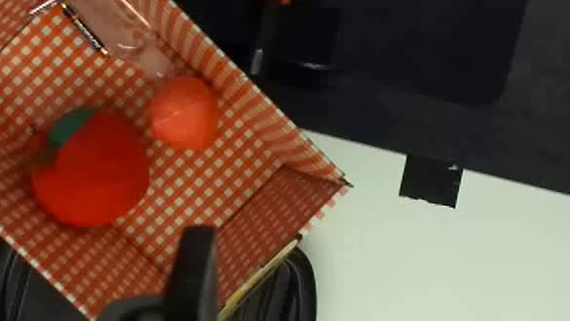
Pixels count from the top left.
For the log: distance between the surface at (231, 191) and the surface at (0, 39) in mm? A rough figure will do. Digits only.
200
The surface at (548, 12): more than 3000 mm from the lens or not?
No.
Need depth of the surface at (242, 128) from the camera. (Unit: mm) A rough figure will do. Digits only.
543
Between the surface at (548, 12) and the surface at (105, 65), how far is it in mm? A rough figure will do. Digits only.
1104
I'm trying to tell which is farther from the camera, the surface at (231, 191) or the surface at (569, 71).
surface at (569, 71)
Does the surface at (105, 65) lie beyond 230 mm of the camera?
Yes.
